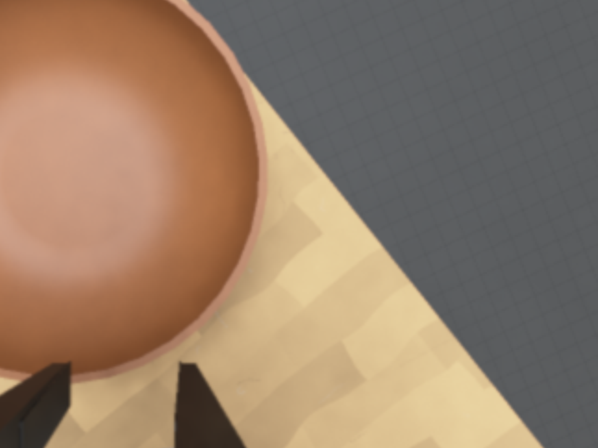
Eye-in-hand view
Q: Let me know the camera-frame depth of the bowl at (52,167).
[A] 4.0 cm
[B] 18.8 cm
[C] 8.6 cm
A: [B]
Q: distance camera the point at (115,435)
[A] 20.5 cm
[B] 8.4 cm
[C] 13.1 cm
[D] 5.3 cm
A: [A]
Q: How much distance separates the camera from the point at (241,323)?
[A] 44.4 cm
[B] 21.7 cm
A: [B]
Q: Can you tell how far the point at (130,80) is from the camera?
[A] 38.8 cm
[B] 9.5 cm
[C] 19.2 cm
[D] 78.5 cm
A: [C]
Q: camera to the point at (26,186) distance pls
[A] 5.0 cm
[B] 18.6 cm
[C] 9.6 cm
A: [B]
